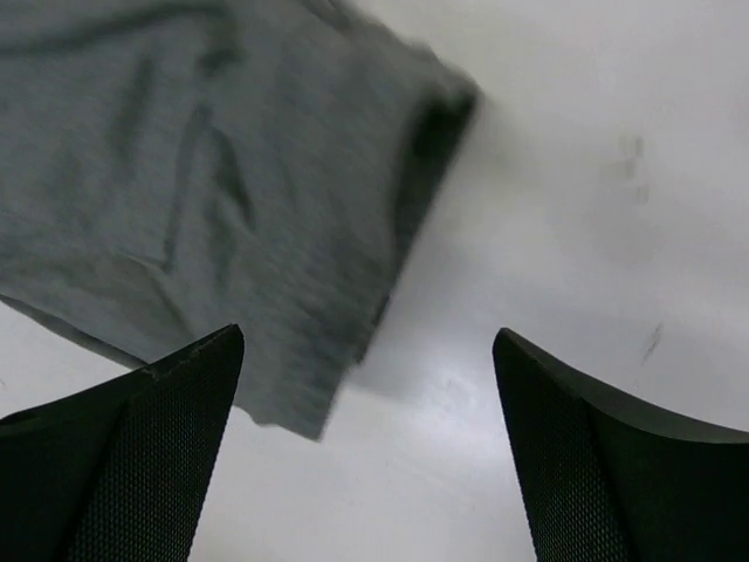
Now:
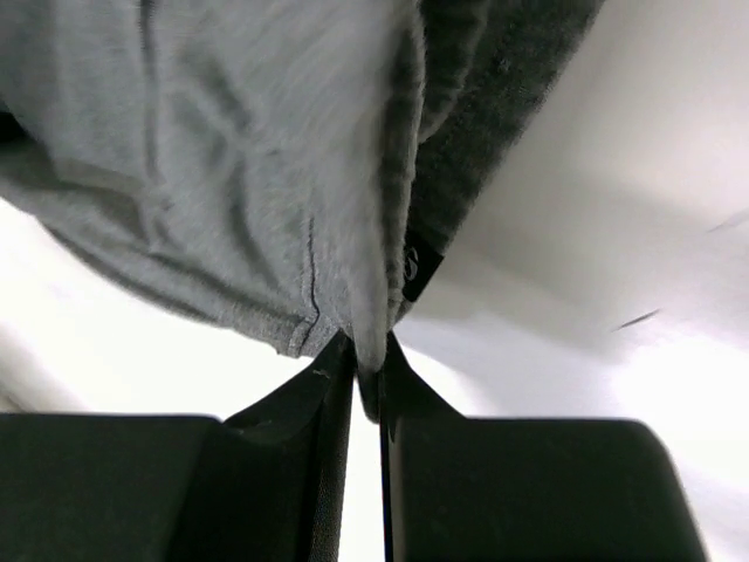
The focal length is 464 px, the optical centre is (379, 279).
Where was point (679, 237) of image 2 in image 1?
[476, 167]
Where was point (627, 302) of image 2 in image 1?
[451, 209]
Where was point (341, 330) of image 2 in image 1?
moved
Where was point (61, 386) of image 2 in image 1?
out of view
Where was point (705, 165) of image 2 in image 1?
[487, 127]
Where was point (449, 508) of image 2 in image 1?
on the gripper
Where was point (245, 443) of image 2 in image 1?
on the gripper
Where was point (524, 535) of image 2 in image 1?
on the gripper
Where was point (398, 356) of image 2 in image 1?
on the gripper
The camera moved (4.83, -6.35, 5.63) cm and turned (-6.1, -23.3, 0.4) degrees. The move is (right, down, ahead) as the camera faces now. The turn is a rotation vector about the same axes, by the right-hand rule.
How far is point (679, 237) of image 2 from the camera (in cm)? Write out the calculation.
Match in image 1: (476, 167)
Lens distortion: small
Without the rotation = (476, 167) rotated by (6.1, 23.3, -0.4) degrees = (713, 82)
Shift in y = 82 − 237 = -155 px
Pixels from centre = 82 − 279 = -197 px
Depth = (focal length × move down − pixels from centre × move ahead) ÷ shift = (464 × (-6.35) − (-197) × 5.63) ÷ (-155) = (-2946.4 − (-1109.11)) ÷ (-155) = -1837.29 ÷ (-155) = 11.9 cm
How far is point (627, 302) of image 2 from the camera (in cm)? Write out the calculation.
Match in image 1: (451, 209)
Lens distortion: small
Without the rotation = (451, 209) rotated by (6.1, 23.3, -0.4) degrees = (675, 139)
Shift in y = 139 − 302 = -163 px
Pixels from centre = 139 − 279 = -140 px
Depth = (focal length × move down − pixels from centre × move ahead) ÷ shift = (464 × (-6.35) − (-140) × 5.63) ÷ (-163) = (-2946.4 − (-788.2)) ÷ (-163) = -2158.2 ÷ (-163) = 13.2 cm
